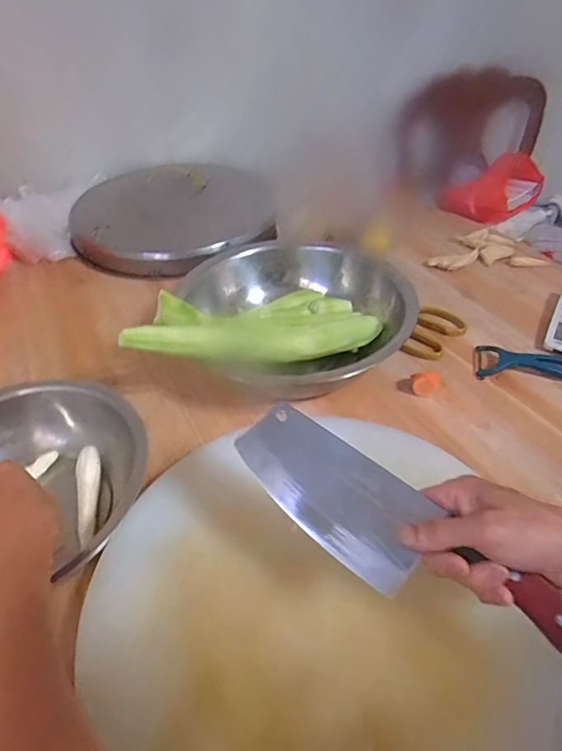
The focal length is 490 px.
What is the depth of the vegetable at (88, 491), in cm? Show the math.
Edges: (85, 446), (85, 546)
True size ≈ 11.0 cm
Apparent size = 546 - 446 = 100 px
Distance from the camera = focal length * true size / apparent size = 490 * 11.0 / 100 = 53.9 cm
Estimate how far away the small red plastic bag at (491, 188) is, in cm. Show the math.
Edges: (444, 210), (530, 157)
True size ≈ 22.9 cm
Apparent size = sqrt((530 - 444)^2 + (210 - 157)^2) = 101 px
Distance from the camera = focal length * true size / apparent size = 490 * 22.9 / 101 = 111.1 cm
